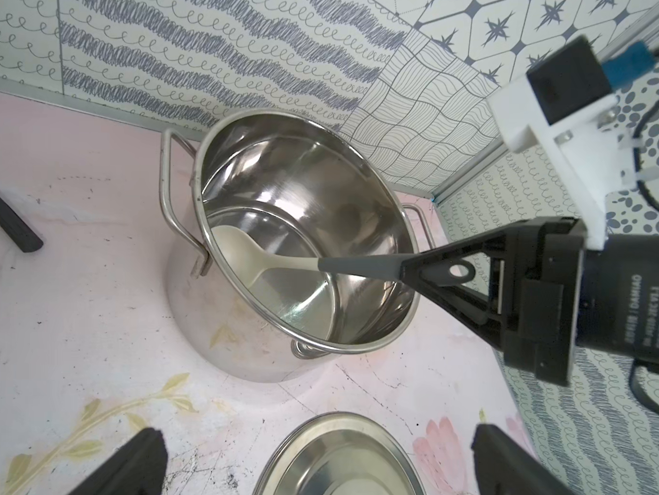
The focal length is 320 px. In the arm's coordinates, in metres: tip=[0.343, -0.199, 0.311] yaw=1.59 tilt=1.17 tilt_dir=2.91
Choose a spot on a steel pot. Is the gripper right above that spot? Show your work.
Steel pot: at (281, 181)
Where the gripper would land: (162, 492)
Offset right in the picture: about 0.055 m
Offset up in the picture: about 0.342 m
Picture right, in the arm's axes = (cos(yaw), sin(yaw)) = (cos(1.59), sin(1.59)) = (-0.019, 1.000)
Picture up, in the arm's axes = (-sin(yaw), cos(yaw)) = (-1.000, -0.019)
Move = offset right * picture right + offset up * picture up = 0.055 * (-0.019, 1.000) + 0.342 * (-1.000, -0.019) = (-0.343, 0.049) m
Goal = tip + move = (0.343, -0.199) + (-0.343, 0.049) = (0.000, -0.150) m
Distance to move = sqrt((-0.343)^2 + 0.049^2) = 0.346 m
Lined up (within 0.02 m)? 0.346 >= 0.02, so no
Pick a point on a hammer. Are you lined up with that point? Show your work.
Hammer: at (22, 231)
Where the gripper would land: (162, 492)
Offset right in the picture: about -0.188 m
Offset up in the picture: about 0.197 m
Picture right, in the arm's axes = (cos(yaw), sin(yaw)) = (cos(1.59), sin(1.59)) = (-0.019, 1.000)
Picture up, in the arm's axes = (-sin(yaw), cos(yaw)) = (-1.000, -0.019)
Move = offset right * picture right + offset up * picture up = -0.188 * (-0.019, 1.000) + 0.197 * (-1.000, -0.019) = (-0.193, -0.192) m
Goal = tip + move = (0.343, -0.199) + (-0.193, -0.192) = (0.150, -0.391) m
Distance to move = sqrt((-0.193)^2 + (-0.192)^2) = 0.272 m
Lined up (within 0.02 m)? 0.272 >= 0.02, so no
